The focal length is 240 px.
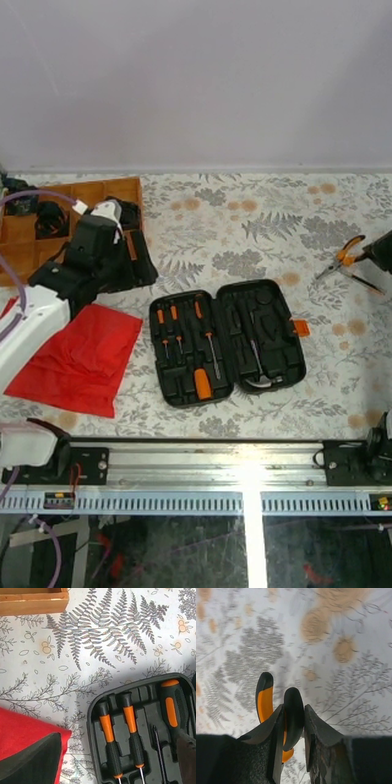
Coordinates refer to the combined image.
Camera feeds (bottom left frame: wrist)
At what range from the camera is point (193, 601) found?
0.33m

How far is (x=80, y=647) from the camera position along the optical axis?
0.29 m

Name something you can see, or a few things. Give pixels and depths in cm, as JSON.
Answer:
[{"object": "wooden tray", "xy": [10, 603], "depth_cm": 23.6}]

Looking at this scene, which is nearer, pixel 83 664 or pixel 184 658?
pixel 83 664

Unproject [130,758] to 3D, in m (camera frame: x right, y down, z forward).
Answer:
(0.039, 0.089, 0.288)

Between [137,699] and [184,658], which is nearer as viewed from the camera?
[137,699]

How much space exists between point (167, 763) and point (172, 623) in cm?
18.4

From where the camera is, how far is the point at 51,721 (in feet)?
0.94

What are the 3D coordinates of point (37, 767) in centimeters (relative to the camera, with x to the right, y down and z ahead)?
(-2.7, 3.7, 10.9)

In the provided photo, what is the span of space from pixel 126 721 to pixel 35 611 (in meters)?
0.16

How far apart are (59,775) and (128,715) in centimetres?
10.9

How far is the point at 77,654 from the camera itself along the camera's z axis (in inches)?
11.52

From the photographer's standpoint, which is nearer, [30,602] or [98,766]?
[30,602]

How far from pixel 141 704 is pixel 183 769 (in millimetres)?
175

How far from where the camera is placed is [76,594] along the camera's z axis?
0.958 feet

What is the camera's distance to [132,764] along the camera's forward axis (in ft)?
0.95

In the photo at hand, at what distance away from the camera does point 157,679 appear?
285 mm

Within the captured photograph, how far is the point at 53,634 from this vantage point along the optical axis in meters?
0.29
